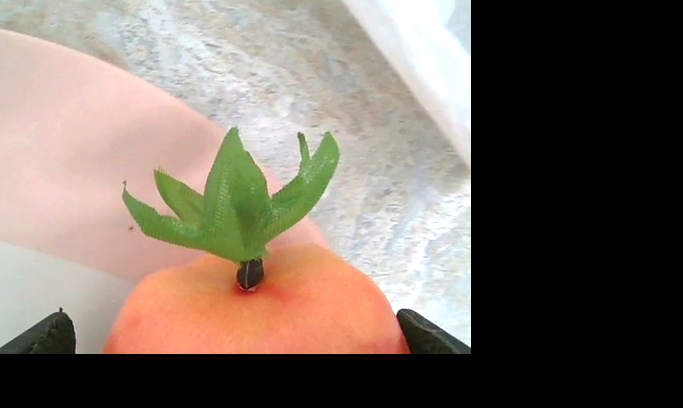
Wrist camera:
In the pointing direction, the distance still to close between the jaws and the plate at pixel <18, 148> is 0.03 meters.
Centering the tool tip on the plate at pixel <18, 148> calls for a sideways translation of 0.05 meters left.
